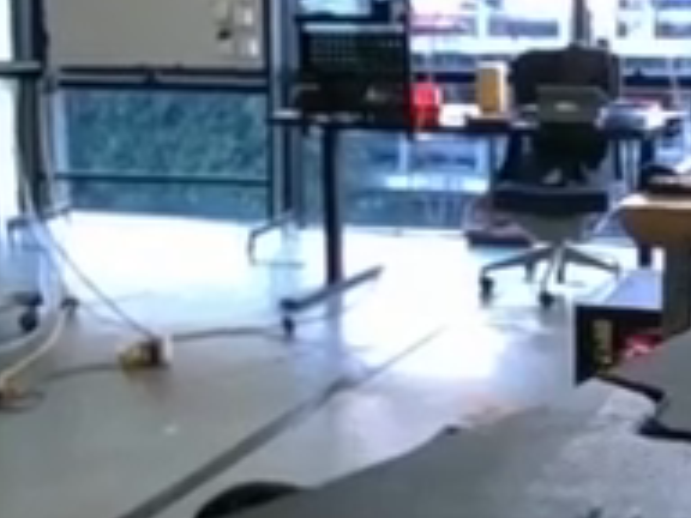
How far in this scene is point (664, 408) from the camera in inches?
3.15

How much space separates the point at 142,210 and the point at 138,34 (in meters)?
0.748

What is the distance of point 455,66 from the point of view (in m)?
4.466

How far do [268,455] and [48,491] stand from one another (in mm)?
499

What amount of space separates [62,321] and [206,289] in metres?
0.554

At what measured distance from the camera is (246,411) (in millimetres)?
3488

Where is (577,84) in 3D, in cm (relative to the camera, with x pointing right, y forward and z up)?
(76.8, 382.7, 58.2)

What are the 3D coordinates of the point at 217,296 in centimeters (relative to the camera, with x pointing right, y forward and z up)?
(-44.0, 461.4, -13.1)

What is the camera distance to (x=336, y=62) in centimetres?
427.8

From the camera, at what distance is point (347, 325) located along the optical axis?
165.60 inches

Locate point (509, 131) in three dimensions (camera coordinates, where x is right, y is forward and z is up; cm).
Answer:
(54.5, 388.1, 42.5)

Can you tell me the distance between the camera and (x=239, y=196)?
4982 millimetres

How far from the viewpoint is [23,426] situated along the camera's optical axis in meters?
3.533

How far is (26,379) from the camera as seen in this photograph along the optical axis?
393.3cm

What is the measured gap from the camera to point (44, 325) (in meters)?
4.278
